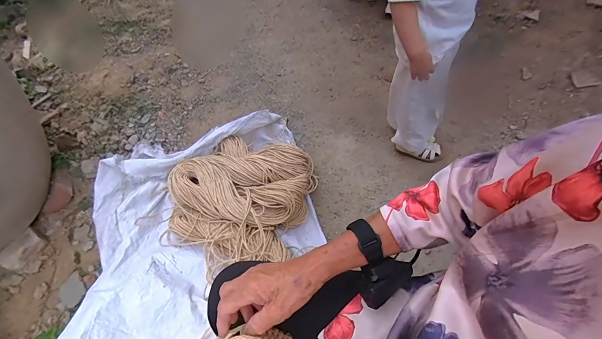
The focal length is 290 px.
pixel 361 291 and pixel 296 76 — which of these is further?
pixel 296 76

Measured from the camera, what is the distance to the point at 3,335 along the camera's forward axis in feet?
2.966

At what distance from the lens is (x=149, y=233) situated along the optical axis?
99.8 cm

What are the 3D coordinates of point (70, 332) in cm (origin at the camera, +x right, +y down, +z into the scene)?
(-56.2, 39.7, 71.6)

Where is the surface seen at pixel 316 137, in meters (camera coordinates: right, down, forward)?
(0.065, -0.138, 1.246)

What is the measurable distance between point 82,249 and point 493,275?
123.2 centimetres

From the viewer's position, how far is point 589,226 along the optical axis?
20.5 centimetres

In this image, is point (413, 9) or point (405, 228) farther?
point (413, 9)

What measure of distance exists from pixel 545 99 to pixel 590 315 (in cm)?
121.6

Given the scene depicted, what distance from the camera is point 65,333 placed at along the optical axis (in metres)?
0.715

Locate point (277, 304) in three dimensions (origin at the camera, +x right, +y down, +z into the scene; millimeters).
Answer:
(-27, 156, 337)

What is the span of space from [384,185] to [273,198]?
41.7 centimetres

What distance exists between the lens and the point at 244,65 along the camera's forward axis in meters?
1.659

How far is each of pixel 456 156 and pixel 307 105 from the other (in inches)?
26.30

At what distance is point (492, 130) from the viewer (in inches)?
42.22

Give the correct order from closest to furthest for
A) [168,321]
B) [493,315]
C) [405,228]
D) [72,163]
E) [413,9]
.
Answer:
[493,315], [405,228], [413,9], [168,321], [72,163]

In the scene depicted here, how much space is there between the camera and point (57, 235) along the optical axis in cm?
105.6

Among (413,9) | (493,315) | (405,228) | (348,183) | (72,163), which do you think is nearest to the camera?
(493,315)

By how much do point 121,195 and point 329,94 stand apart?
976 mm

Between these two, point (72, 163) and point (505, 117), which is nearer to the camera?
point (505, 117)

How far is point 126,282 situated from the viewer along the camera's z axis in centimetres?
81.0

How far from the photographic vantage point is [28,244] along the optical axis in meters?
1.000

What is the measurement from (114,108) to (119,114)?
43mm
